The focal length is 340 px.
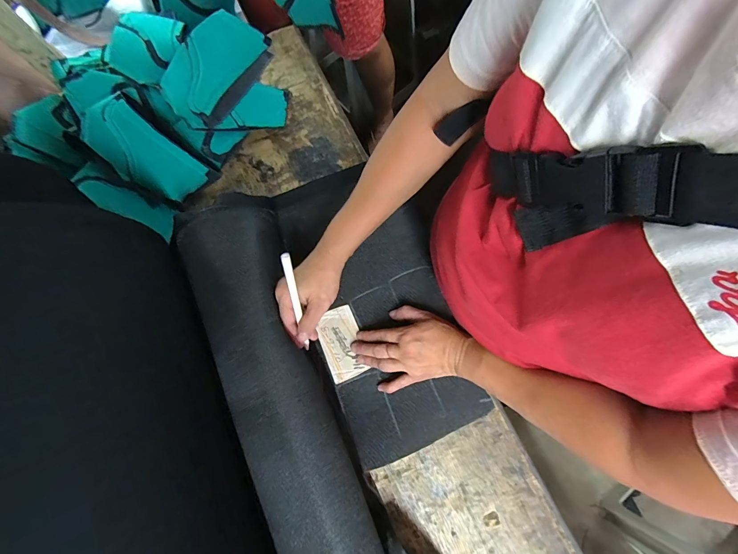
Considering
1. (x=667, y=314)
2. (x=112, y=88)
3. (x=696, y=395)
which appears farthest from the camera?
(x=112, y=88)

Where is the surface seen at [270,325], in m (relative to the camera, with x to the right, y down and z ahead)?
(-0.108, 0.053, 0.370)

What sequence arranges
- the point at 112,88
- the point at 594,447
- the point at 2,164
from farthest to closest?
the point at 112,88 → the point at 2,164 → the point at 594,447

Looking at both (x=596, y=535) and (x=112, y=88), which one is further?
(x=596, y=535)

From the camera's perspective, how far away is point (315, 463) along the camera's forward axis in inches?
13.15

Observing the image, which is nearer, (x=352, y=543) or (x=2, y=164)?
(x=352, y=543)

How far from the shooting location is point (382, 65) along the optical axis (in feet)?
3.379

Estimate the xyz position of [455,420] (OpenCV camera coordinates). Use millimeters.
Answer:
(111, 183, 432)

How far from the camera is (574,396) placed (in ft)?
1.027

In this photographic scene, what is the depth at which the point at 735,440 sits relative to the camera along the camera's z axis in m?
0.191

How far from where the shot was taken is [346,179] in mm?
520

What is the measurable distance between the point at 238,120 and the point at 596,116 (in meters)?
0.483

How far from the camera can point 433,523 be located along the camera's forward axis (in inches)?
16.45

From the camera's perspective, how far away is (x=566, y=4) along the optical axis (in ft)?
0.584

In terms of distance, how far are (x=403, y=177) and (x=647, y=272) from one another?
0.245m

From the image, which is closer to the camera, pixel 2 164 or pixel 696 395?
pixel 696 395

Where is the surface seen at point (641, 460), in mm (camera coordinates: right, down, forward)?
(208, 140, 259)

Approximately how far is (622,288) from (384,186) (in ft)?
0.802

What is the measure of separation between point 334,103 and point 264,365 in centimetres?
42.2

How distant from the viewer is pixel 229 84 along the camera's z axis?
450 millimetres

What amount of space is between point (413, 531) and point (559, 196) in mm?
420

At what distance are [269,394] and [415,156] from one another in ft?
0.960

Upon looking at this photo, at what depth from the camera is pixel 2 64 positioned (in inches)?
19.45
